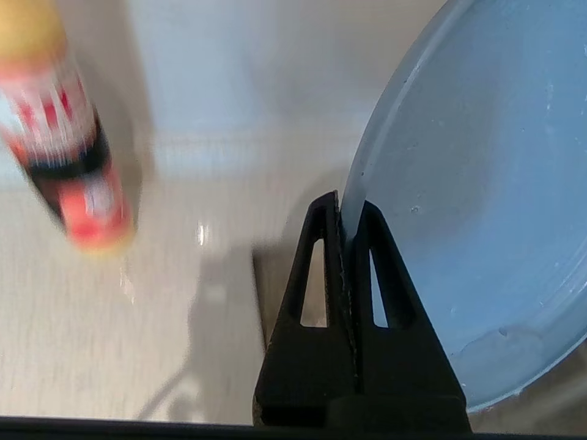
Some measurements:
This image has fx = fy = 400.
* **the spot at pixel (482, 102) range from camera:** 0.14 meters
* **front-most of the spot at pixel (12, 81), the spot at pixel (103, 96):** The spot at pixel (12, 81)
* **farther from viewpoint the spot at pixel (351, 30) vs the spot at pixel (567, 71):** The spot at pixel (351, 30)
* **the spot at pixel (441, 253) depth estimate:** 0.17 meters
* **the spot at pixel (107, 274) range from camera:** 0.37 meters
